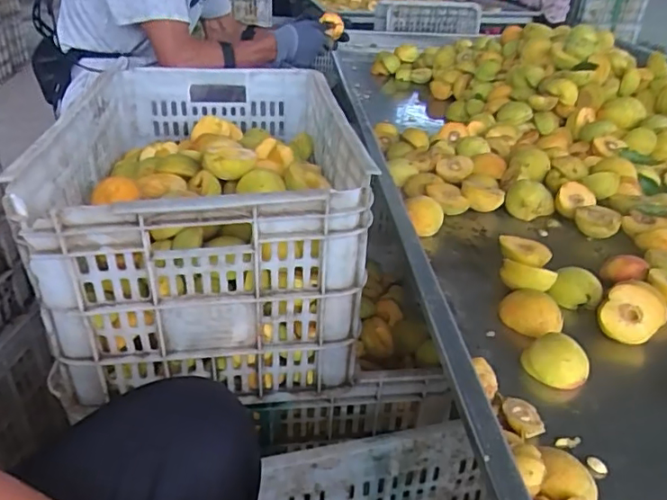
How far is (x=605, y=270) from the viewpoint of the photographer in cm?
67.7

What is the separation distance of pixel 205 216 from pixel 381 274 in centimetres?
56.8

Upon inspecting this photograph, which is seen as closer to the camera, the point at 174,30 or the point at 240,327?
the point at 240,327

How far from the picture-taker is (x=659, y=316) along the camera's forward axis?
1.859 feet

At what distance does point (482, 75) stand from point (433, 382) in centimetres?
90.2

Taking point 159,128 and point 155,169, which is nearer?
point 155,169

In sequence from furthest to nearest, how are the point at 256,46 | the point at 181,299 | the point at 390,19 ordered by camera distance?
the point at 390,19, the point at 256,46, the point at 181,299

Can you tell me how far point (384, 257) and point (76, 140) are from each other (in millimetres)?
595

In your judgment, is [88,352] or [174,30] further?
[174,30]

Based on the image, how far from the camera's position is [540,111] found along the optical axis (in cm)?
110.2

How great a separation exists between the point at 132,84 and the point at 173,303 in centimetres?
53.9

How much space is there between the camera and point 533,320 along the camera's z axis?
58.0 cm

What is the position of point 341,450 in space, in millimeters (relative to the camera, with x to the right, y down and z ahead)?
(9, 226, 604)

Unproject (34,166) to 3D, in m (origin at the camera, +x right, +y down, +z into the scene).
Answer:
(-0.308, -0.086, 0.556)

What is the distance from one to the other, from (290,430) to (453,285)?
305 mm

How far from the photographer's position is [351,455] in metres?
0.605

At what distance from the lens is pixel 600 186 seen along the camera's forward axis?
856mm

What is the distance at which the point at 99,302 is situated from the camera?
0.547 m

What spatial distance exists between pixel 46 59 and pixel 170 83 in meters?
0.444

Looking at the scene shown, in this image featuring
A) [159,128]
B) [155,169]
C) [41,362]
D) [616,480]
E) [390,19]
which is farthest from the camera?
[390,19]

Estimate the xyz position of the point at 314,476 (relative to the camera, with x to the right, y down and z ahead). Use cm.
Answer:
(-2.1, 25.4, 60.5)

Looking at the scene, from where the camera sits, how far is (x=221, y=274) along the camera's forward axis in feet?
1.852

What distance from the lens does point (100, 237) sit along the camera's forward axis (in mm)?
497
